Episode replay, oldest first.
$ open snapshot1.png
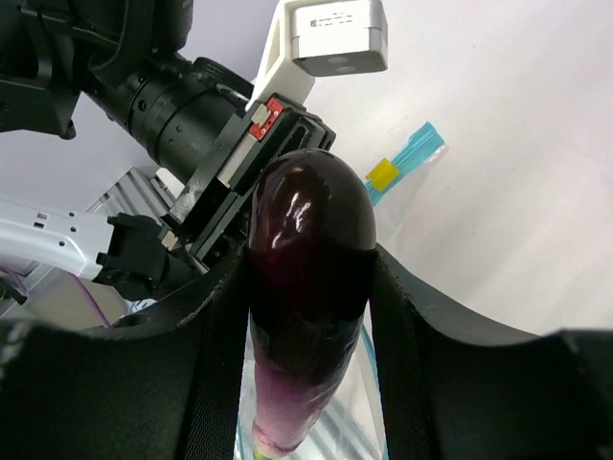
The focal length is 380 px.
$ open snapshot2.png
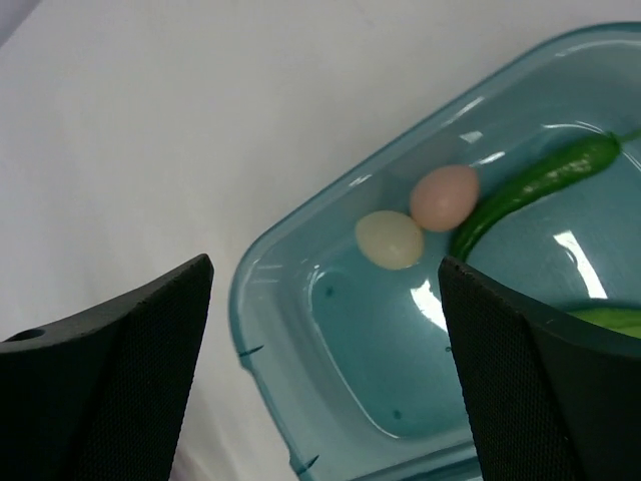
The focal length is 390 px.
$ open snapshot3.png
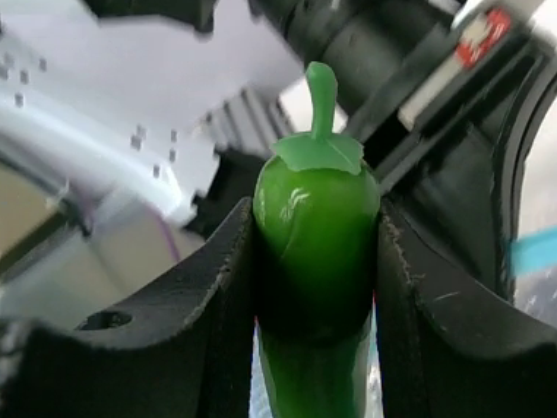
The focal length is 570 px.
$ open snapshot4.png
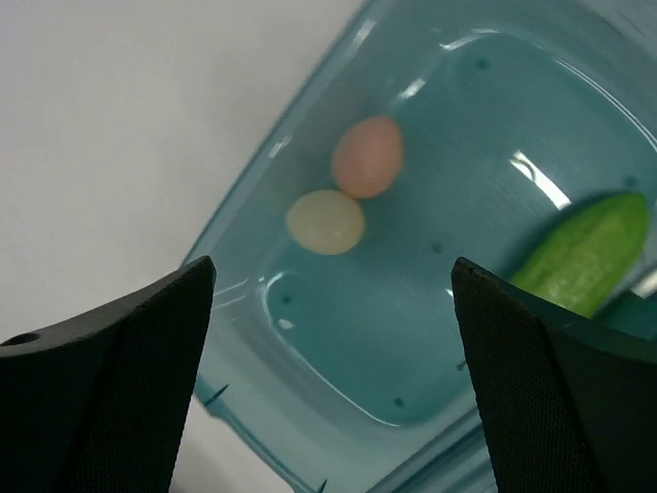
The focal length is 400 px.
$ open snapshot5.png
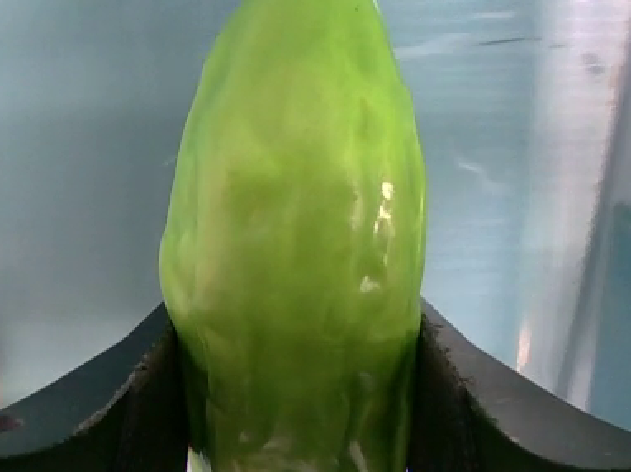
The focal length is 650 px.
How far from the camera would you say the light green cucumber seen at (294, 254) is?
In this image, the depth of the light green cucumber seen at (294, 254) is roughly 100mm.
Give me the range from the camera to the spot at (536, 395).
The depth of the spot at (536, 395) is 83mm.
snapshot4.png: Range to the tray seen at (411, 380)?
The range from the camera to the tray seen at (411, 380) is 324mm.
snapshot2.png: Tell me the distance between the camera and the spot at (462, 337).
Measured from the camera, the spot at (462, 337) is 114mm away.
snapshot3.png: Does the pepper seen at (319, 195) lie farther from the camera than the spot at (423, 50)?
No.
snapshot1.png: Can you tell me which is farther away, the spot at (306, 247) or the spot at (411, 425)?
Looking at the spot at (306, 247) and the spot at (411, 425), the one further back is the spot at (306, 247).
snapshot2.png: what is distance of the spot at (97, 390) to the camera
In camera coordinates, the spot at (97, 390) has a depth of 74mm.
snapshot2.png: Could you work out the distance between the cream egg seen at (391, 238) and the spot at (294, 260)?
Measured in 3D, the distance from the cream egg seen at (391, 238) to the spot at (294, 260) is 97mm.
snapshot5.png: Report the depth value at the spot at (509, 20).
From the lens, the spot at (509, 20) is about 156mm away.
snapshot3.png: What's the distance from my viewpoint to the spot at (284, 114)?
The distance from the camera to the spot at (284, 114) is 739mm.
